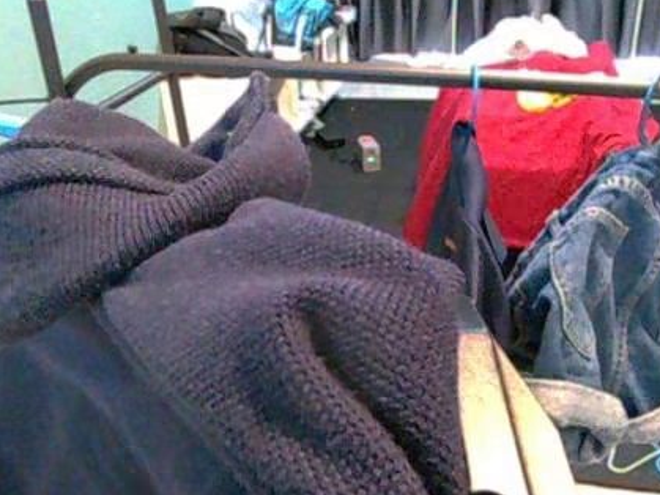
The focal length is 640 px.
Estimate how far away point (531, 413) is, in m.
0.070
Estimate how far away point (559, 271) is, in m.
0.514
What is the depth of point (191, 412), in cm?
6.5
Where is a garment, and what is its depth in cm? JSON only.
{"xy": [619, 347], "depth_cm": 56.1}
